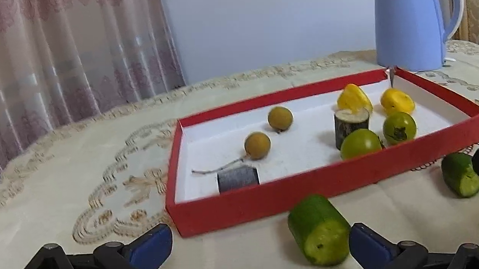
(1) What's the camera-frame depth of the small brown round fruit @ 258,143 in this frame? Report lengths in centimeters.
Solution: Approximately 27.5 cm
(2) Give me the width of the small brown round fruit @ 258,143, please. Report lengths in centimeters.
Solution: Approximately 2.6 cm
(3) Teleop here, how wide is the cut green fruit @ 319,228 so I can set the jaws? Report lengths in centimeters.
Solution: Approximately 3.1 cm
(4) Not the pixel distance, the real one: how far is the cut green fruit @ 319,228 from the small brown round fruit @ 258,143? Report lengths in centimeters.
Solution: Approximately 13.8 cm
